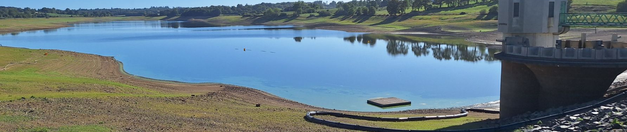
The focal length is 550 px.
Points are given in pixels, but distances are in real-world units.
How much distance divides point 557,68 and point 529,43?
2513 millimetres

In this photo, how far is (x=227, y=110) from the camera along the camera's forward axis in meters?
22.8

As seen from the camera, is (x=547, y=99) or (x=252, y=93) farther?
(x=252, y=93)

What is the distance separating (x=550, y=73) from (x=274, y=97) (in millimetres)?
18109

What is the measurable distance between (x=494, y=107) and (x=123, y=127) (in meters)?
19.6

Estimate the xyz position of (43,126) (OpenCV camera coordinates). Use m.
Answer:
(-8.03, 1.79, 16.25)

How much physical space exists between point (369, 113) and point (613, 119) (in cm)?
1203

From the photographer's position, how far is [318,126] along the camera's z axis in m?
18.7

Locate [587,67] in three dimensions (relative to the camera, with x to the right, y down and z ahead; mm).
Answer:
(8668, 50, 17513)

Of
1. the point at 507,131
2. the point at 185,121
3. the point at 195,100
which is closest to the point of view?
the point at 507,131

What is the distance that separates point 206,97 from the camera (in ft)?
93.8

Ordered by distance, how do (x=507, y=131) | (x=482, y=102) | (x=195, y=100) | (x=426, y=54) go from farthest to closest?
(x=426, y=54)
(x=482, y=102)
(x=195, y=100)
(x=507, y=131)

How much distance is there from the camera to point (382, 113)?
83.3ft

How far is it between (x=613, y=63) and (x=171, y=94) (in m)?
21.7

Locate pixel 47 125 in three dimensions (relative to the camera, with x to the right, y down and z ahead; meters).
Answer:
(-7.99, 1.78, 16.39)

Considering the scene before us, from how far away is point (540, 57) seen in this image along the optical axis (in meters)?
18.3

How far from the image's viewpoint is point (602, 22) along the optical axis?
21485 millimetres

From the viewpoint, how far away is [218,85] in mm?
38692

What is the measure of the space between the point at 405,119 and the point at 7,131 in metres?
13.2

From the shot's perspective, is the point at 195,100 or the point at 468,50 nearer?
the point at 195,100

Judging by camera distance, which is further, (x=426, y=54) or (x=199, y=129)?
(x=426, y=54)

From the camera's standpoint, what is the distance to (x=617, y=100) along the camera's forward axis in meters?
16.3

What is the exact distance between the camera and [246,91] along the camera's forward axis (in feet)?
115
